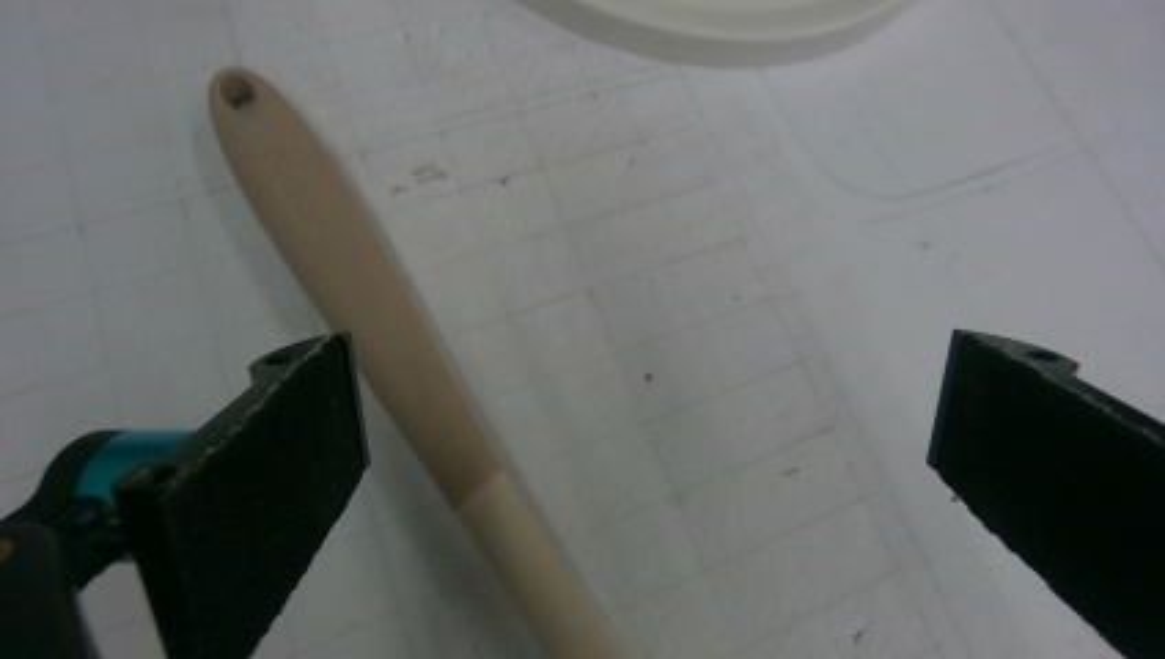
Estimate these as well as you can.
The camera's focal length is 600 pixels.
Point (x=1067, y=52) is 0.0 inches above the table.
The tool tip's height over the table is 1.7 inches.
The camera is 6.0 inches above the table.
